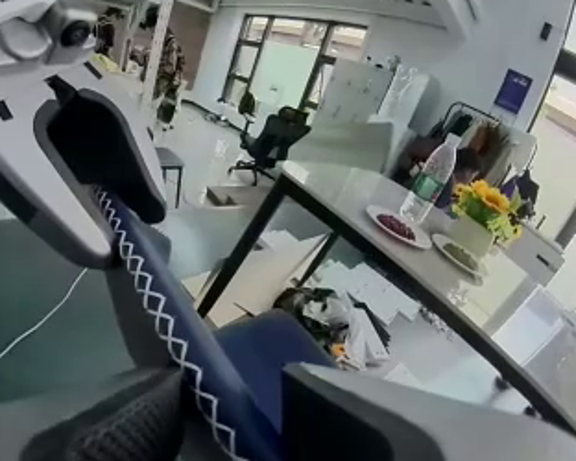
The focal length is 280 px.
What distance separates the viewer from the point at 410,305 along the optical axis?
1.835 metres

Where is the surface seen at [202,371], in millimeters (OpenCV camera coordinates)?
(-31, 53, 94)

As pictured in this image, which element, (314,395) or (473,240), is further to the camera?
(473,240)

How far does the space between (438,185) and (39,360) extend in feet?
4.097

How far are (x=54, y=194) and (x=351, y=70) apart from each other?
4.092 metres

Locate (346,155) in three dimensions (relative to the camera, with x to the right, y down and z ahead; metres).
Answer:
(0.724, -0.908, 3.394)

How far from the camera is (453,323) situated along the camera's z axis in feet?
1.412

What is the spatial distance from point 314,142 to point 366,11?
2.197m

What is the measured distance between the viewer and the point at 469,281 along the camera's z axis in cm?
52.5

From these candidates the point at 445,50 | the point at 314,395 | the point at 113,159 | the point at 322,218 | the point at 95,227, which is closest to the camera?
the point at 314,395

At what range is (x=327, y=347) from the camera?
47.61 inches

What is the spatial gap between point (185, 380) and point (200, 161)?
364.8 centimetres

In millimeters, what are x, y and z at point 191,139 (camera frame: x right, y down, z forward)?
(-1505, -1475, 4112)

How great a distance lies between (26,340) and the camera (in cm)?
63.3

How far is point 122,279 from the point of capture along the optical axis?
120 millimetres

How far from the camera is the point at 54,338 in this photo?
0.699 m

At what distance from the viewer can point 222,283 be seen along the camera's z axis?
853mm

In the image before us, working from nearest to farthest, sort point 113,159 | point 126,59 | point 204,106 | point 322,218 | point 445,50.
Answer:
1. point 113,159
2. point 322,218
3. point 126,59
4. point 445,50
5. point 204,106

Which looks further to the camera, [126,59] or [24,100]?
[126,59]

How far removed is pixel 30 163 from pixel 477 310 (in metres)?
0.574

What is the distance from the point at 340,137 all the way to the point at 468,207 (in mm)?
3001

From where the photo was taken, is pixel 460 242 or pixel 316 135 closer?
pixel 460 242

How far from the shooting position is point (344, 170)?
89.6cm
